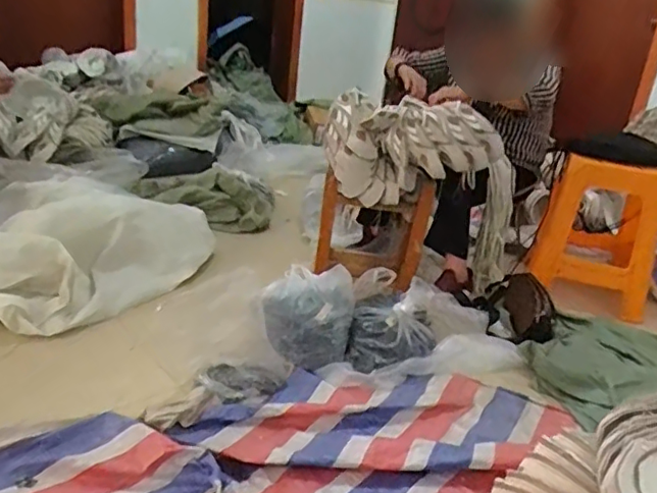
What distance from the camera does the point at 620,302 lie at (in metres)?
1.754

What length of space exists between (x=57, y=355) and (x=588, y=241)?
5.387 ft

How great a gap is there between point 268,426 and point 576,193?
1198mm

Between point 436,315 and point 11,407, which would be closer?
point 11,407

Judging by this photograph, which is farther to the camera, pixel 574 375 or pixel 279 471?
pixel 574 375

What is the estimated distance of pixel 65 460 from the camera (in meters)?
1.016

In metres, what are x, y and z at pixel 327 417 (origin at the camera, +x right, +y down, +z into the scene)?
(-0.001, 0.348, 1.201)

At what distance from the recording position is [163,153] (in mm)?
2548

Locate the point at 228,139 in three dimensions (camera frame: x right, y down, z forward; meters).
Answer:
(-0.454, -0.487, 2.663)

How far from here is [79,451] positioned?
3.390 ft

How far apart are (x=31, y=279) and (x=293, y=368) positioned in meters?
0.688

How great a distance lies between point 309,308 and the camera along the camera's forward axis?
1382 mm

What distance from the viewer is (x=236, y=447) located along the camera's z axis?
1.092 metres

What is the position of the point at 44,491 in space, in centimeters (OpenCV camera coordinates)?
(-47.0, 40.6, 97.5)

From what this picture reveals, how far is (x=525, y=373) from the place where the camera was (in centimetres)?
142.9

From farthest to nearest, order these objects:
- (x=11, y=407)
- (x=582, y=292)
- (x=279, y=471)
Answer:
1. (x=582, y=292)
2. (x=11, y=407)
3. (x=279, y=471)

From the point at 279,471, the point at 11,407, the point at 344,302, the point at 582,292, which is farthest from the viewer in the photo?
the point at 582,292

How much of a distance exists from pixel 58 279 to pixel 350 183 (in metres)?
0.789

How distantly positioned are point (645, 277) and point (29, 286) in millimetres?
1699

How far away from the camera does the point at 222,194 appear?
216.3 cm

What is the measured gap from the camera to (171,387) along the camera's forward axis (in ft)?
4.075

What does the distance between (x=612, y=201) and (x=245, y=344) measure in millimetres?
1595

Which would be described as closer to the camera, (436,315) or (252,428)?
(252,428)
